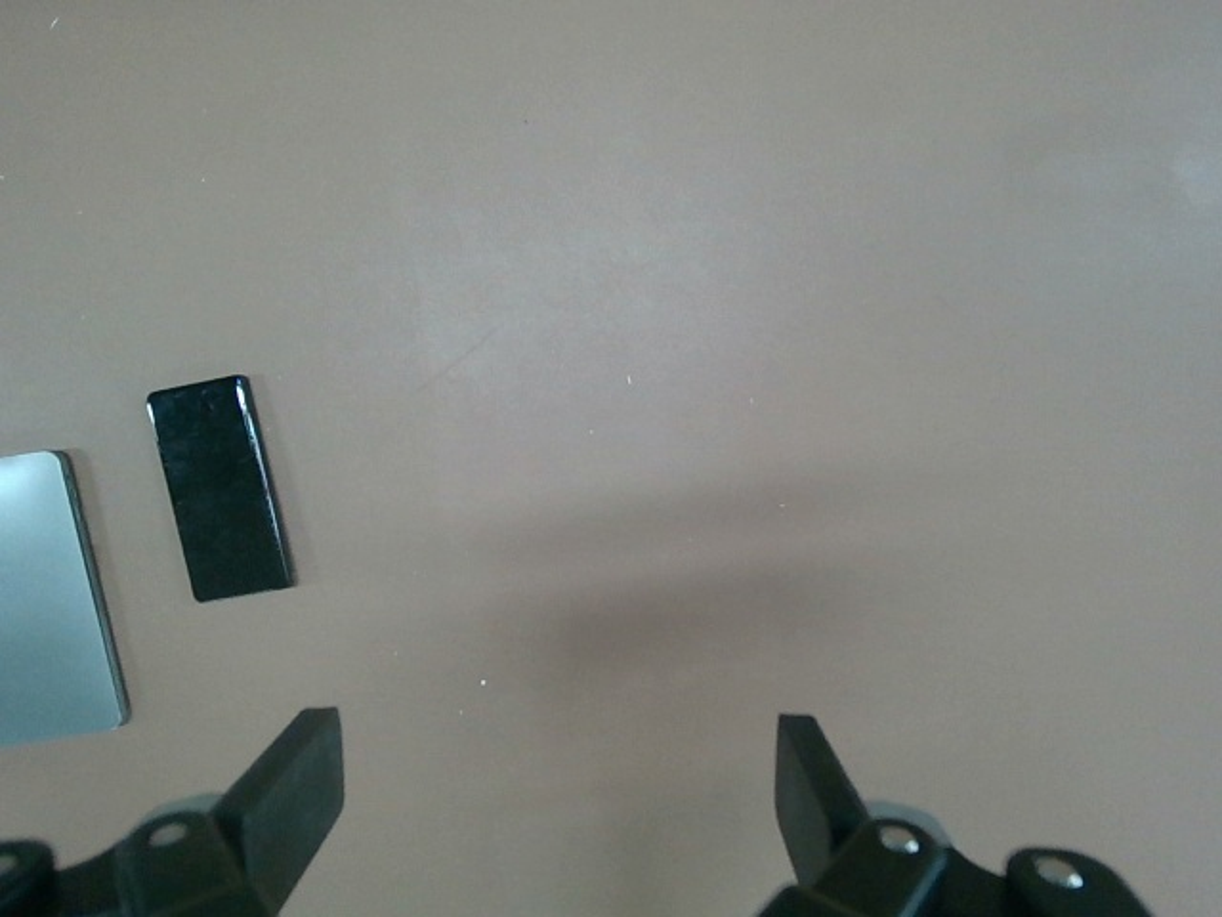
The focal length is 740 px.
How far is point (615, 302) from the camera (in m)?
0.524
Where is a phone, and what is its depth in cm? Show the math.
Location: (205, 421)
Endpoints: (196, 384), (244, 592)
Apparent span = √((244 - 196)² + (592 - 384)²) = 213 px
Physical span ≈ 15.5 cm
Depth = focal length × physical span / apparent span = 740 × 15.5 / 213 = 53.8 cm
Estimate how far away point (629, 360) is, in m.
0.528
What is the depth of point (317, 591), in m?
0.544
